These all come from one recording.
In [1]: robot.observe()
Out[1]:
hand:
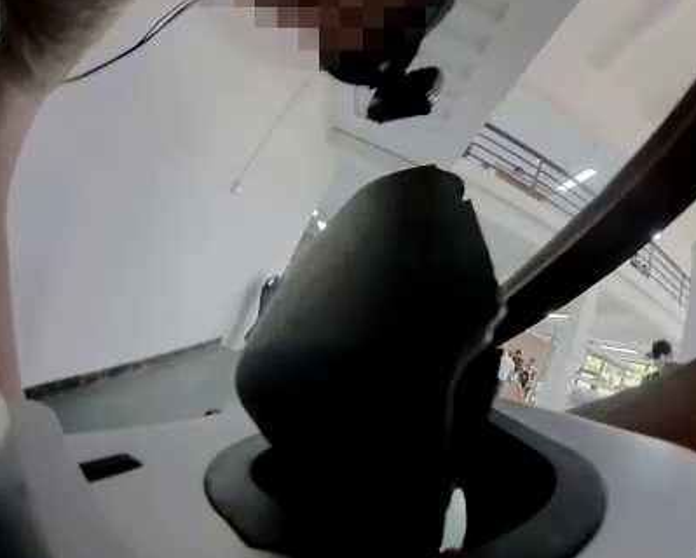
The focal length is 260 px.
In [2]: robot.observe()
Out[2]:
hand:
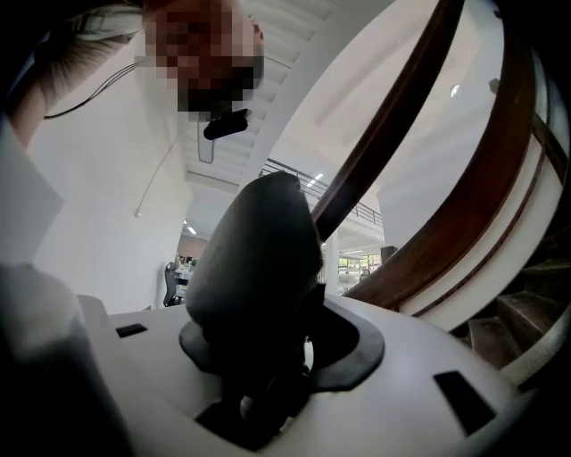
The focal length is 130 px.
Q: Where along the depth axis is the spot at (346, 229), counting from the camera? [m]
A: 4.07 m.
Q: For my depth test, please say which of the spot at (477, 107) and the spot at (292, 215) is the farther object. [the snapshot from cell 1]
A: The spot at (292, 215).
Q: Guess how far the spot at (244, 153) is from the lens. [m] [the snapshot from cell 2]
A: 1.95 m.
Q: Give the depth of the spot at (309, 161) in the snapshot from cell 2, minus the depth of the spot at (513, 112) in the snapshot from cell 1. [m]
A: 1.29 m.
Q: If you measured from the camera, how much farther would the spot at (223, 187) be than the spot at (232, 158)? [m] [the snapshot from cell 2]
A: 0.60 m.
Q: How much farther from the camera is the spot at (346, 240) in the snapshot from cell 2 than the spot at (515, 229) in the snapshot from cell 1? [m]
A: 2.18 m.
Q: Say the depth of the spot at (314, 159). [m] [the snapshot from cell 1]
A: 2.89 m.
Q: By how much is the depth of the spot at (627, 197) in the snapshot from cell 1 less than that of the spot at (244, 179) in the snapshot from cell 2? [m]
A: 2.23 m.
